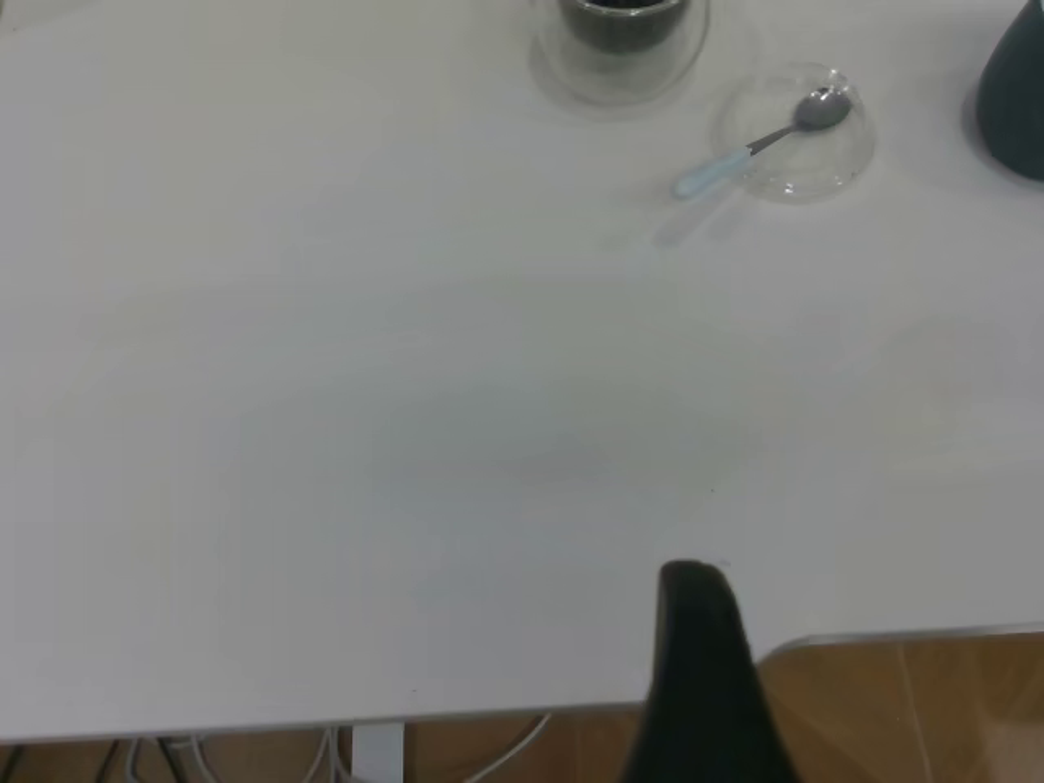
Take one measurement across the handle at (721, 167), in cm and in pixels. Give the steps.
Actual span ≈ 5.3 cm
Edge pixels: (674, 194), (751, 152)
Span in pixels = √((751 - 674)² + (194 - 152)²) = 88 px
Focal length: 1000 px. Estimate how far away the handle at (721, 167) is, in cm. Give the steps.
Distance = focal length · actual span / span in pixels = 1000 · 5.3 / 88 = 60.2 cm
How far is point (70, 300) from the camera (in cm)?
55.1
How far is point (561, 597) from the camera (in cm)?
47.4
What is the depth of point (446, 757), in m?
1.32
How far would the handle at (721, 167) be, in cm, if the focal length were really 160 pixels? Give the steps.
Distance = focal length · actual span / span in pixels = 160 · 5.3 / 88 = 9.6 cm
